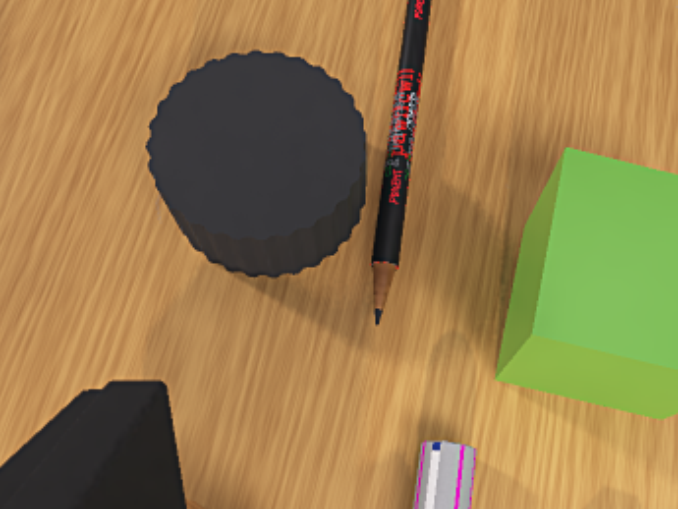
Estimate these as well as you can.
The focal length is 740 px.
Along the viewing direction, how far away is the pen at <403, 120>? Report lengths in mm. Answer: Approximately 221 millimetres
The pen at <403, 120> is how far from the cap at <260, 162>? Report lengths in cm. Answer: Approximately 5.0 centimetres
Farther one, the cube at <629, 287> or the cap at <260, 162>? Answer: The cap
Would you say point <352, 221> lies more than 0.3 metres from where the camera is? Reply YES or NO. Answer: NO
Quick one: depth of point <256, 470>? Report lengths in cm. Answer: Approximately 19.3 centimetres
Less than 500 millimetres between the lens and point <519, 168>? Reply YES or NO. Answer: YES
